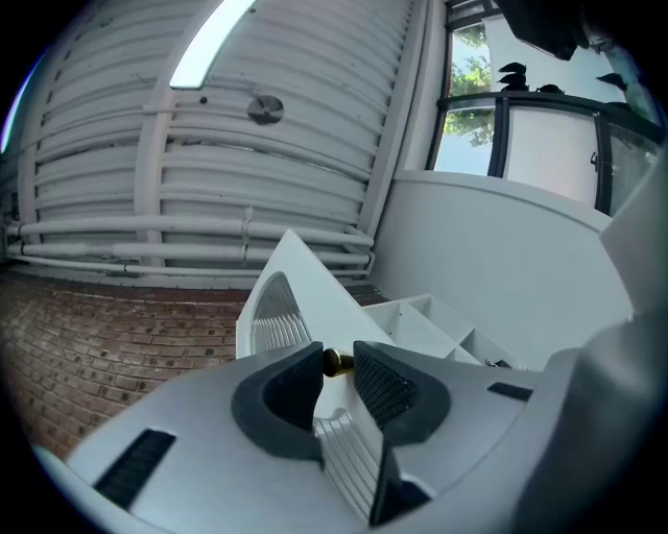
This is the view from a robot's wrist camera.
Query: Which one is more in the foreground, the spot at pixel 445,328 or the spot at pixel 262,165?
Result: Pretty sure it's the spot at pixel 445,328.
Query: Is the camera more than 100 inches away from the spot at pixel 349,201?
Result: nope
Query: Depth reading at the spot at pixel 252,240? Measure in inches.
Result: I'd say 37.6 inches.
